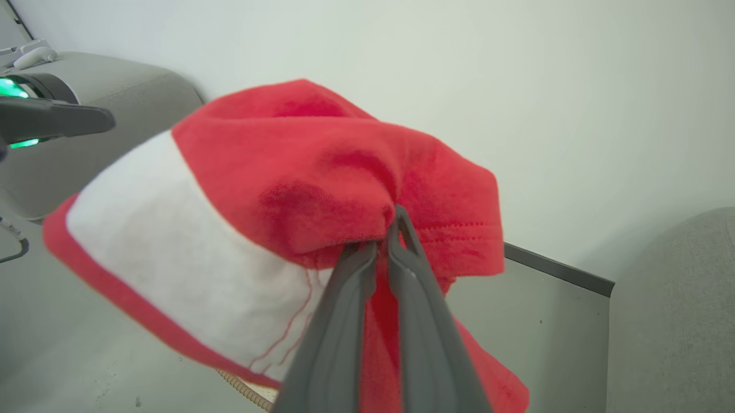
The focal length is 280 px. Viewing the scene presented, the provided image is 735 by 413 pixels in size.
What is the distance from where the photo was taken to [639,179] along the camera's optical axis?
41.0cm

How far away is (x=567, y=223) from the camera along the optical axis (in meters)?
0.526

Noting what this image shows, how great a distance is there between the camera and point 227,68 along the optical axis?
0.828m

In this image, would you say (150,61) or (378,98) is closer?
(378,98)

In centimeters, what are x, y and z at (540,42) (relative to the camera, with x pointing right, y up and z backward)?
(23.7, 22.5, -37.9)

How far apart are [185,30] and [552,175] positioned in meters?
1.049

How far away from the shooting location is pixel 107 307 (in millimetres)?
610

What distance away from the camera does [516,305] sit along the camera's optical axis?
0.578 m

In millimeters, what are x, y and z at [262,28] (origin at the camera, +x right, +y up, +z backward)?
(-253, 418, -655)

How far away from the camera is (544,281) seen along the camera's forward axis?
614 mm

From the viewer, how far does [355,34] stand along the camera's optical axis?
0.533 metres

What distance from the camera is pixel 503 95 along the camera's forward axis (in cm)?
45.1

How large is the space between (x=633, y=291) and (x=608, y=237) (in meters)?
0.134

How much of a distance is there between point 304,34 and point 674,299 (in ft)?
2.428

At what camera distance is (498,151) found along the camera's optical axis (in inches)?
20.25

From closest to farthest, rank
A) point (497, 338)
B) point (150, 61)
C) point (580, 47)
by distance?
point (580, 47) → point (497, 338) → point (150, 61)

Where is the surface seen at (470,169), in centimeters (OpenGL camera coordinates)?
(4.1, 1.4, -11.2)

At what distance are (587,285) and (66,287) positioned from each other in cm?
121.5

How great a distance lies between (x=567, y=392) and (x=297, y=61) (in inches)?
33.37

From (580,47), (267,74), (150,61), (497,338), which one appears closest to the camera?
(580,47)

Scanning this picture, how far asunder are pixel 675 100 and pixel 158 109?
1.165 metres

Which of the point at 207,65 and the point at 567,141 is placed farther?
the point at 207,65

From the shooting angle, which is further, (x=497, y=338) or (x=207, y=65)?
(x=207, y=65)
